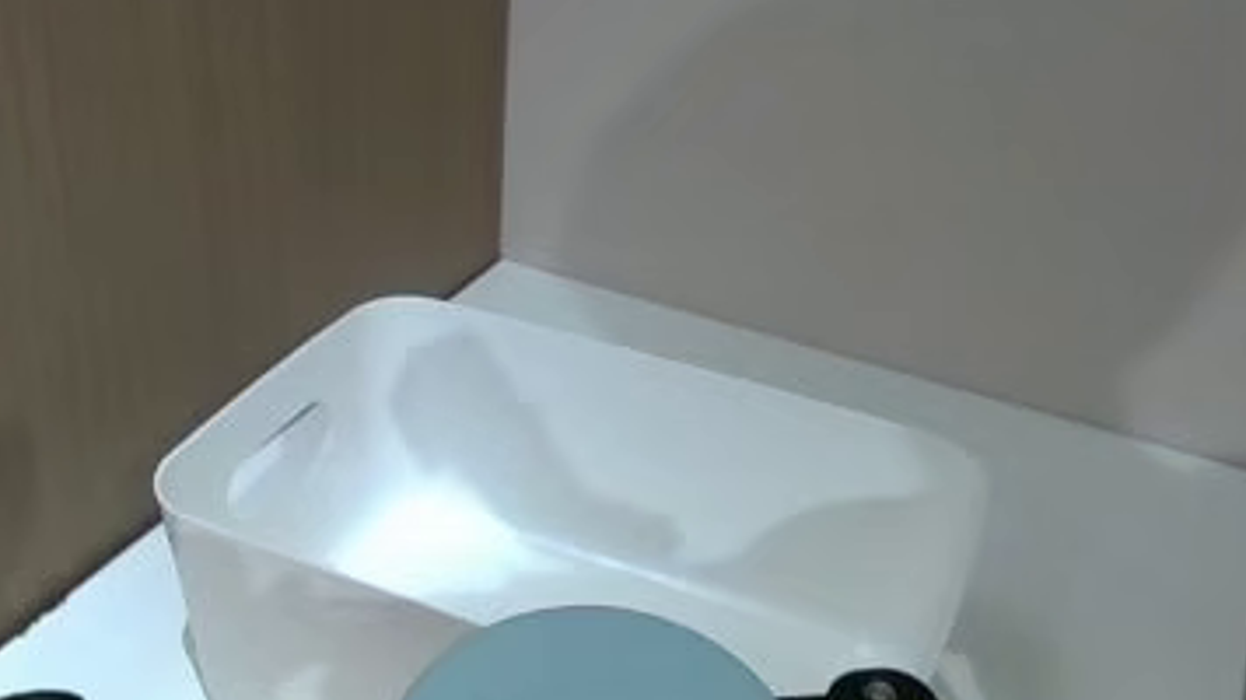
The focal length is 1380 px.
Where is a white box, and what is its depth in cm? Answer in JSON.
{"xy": [442, 470], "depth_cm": 70.2}
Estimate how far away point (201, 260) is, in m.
0.669
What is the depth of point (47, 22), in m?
0.543
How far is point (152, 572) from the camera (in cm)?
66.0
